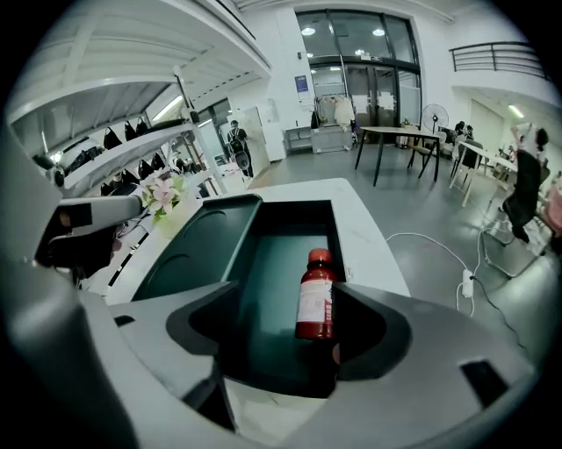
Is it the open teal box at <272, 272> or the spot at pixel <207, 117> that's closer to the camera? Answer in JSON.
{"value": "open teal box at <272, 272>"}

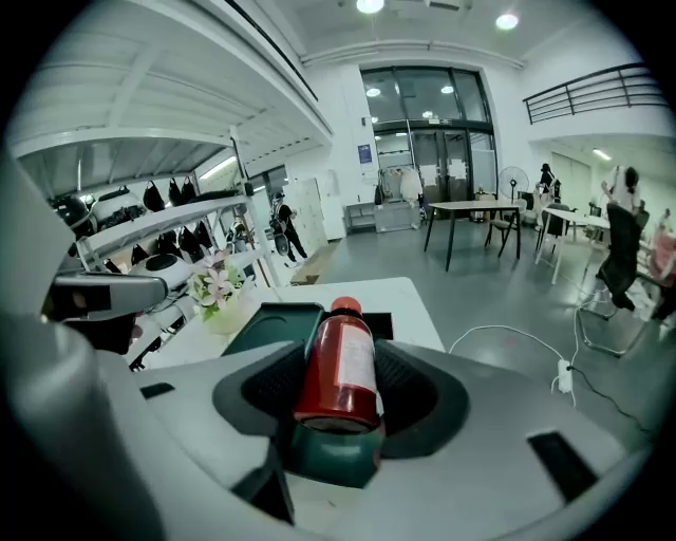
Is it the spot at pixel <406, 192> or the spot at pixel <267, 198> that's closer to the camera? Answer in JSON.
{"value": "spot at pixel <406, 192>"}

